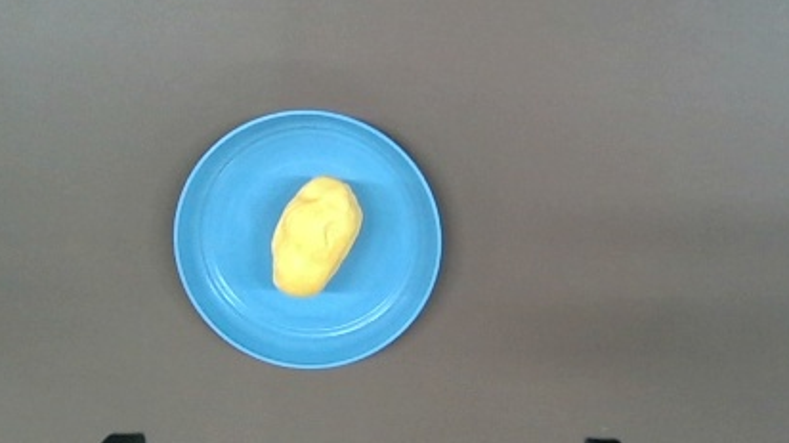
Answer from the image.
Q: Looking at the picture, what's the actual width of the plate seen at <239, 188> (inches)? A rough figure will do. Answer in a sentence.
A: The plate seen at <239, 188> is approximately 8 inches in width.
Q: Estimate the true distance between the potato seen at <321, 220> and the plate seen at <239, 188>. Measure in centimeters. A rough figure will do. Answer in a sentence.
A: The potato seen at <321, 220> and the plate seen at <239, 188> are 9 centimeters apart.
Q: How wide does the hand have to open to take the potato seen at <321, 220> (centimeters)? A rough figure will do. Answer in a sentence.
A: In reality, the potato seen at <321, 220> is 5 centimeters wide.
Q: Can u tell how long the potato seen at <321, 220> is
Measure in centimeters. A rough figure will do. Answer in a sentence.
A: The actual length of the potato seen at <321, 220> is close to 9 centimeters.
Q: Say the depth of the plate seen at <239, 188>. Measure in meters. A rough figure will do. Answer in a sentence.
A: From where the picture was taken, the plate seen at <239, 188> is about 0.56 meters away.
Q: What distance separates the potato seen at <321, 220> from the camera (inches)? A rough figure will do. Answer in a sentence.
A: The distance from the camera to the potato seen at <321, 220> is 20 inches.
